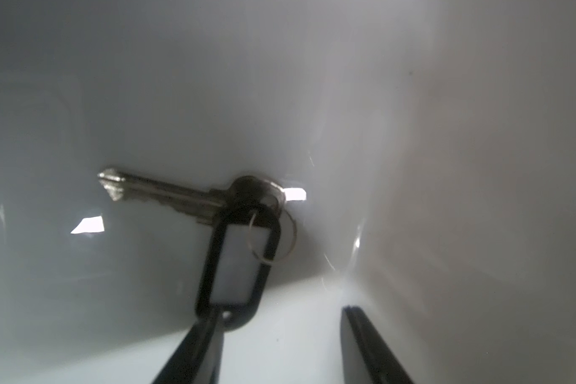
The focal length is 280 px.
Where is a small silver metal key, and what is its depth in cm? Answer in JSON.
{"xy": [250, 189], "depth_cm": 8.9}
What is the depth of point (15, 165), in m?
0.068
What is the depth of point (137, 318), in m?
0.091
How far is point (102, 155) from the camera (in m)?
0.074
